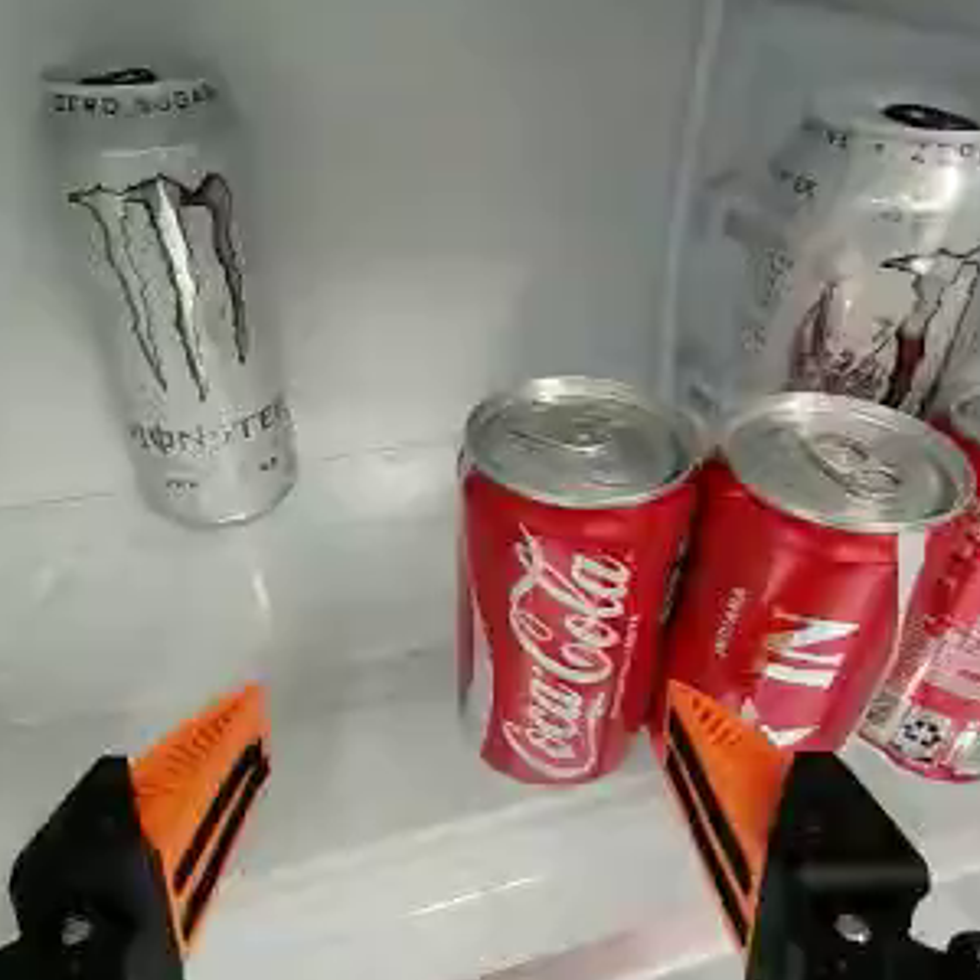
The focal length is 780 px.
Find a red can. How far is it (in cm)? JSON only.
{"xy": [566, 622], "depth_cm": 18.5}
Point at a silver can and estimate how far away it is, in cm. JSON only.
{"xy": [906, 276], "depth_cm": 19.8}
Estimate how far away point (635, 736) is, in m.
0.23
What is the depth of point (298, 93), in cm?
28.9
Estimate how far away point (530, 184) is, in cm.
33.2
